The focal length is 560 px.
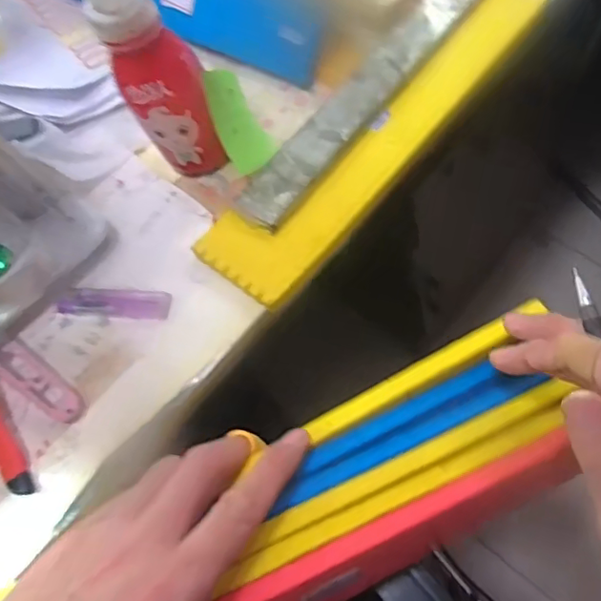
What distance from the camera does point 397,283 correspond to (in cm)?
74.4

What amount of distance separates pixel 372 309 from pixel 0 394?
461mm

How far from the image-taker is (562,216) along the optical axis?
1046 mm

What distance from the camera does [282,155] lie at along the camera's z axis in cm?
41.1

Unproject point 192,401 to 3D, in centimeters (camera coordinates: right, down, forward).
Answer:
(-6.6, 6.6, 38.4)

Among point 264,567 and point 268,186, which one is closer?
point 264,567

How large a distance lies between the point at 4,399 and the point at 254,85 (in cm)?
29.4

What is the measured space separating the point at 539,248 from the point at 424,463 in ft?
2.907

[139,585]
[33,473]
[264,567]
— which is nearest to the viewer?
[139,585]

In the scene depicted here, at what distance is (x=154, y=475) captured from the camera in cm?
30.8

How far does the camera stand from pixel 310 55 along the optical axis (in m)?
0.456

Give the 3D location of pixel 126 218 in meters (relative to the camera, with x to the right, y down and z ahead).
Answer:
(-0.124, -0.061, 0.443)

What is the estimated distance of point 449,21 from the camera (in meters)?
0.429

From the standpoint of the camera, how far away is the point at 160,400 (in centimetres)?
38.1

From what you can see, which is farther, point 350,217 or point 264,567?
point 350,217

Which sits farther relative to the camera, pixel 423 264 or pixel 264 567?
pixel 423 264

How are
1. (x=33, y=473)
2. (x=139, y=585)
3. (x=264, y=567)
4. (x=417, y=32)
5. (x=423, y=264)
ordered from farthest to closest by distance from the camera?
(x=423, y=264) > (x=417, y=32) > (x=33, y=473) > (x=264, y=567) > (x=139, y=585)

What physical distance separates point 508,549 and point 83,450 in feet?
2.573

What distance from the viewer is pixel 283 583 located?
0.295 metres

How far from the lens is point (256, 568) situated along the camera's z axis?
0.297 meters

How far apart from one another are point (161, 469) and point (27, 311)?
0.181 meters

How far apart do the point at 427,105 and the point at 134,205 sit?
23.4 cm

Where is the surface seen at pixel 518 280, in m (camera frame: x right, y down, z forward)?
(0.452, -0.040, 1.086)
